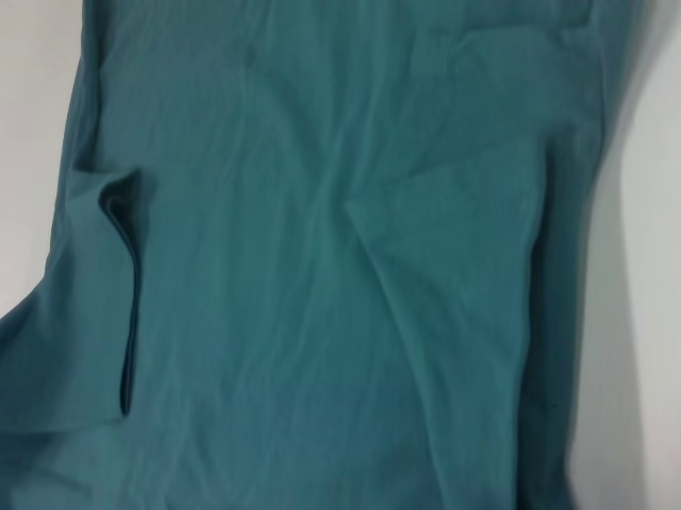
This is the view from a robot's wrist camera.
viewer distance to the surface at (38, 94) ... 649 mm
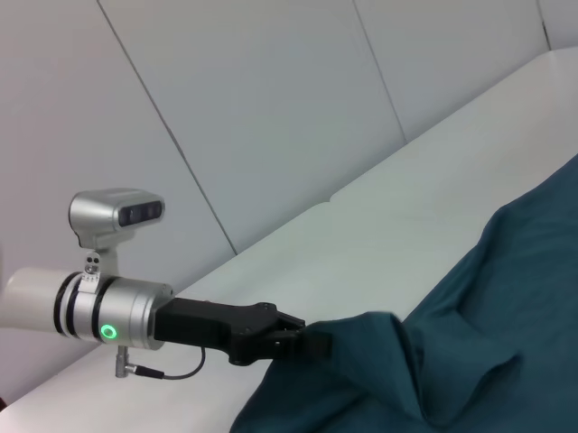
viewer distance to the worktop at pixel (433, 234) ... 658 mm
